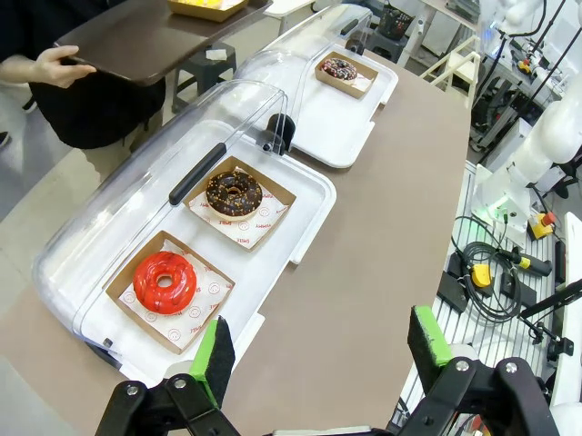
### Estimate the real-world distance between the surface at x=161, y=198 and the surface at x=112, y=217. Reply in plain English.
The actual distance between the surface at x=161, y=198 and the surface at x=112, y=217 is close to 2.5 in.

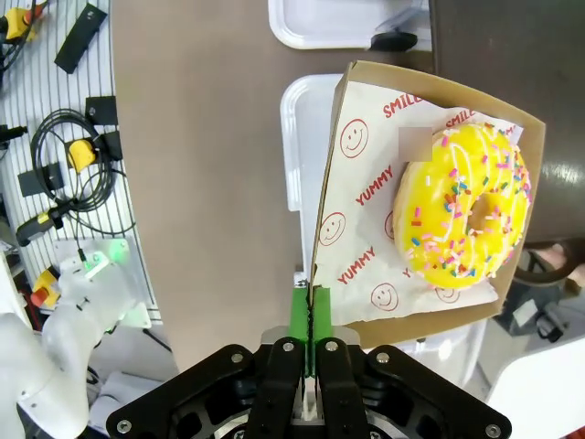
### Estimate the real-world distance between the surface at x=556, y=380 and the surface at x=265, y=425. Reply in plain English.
The actual distance between the surface at x=556, y=380 and the surface at x=265, y=425 is close to 39.9 in.

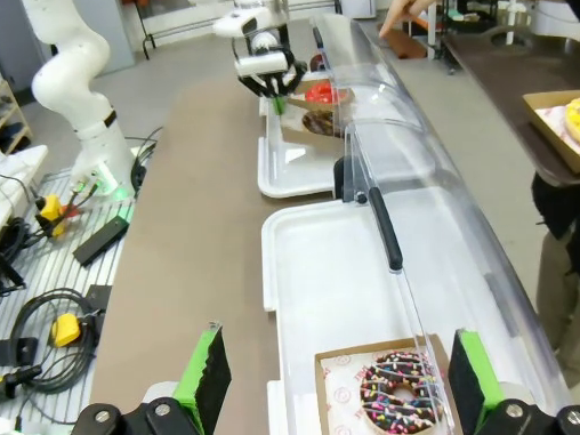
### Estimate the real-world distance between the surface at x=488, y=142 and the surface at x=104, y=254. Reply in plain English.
The actual distance between the surface at x=488, y=142 and the surface at x=104, y=254 is close to 81.0 in.

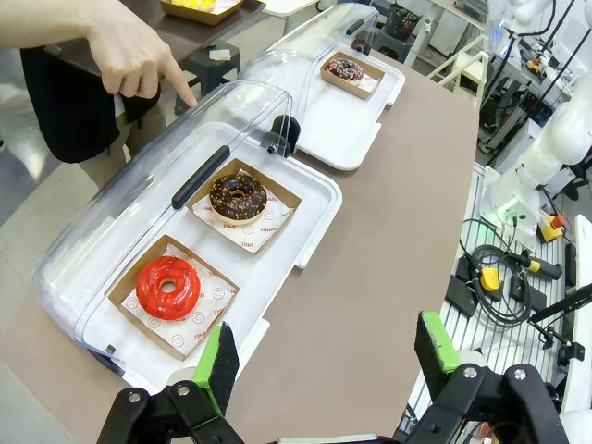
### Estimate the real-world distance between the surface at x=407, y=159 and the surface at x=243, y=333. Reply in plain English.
The actual distance between the surface at x=407, y=159 and the surface at x=243, y=333 is close to 19.9 in.

